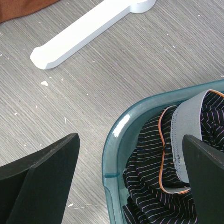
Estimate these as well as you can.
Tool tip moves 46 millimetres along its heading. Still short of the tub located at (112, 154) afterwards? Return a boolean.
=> false
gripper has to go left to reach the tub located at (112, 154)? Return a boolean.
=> true
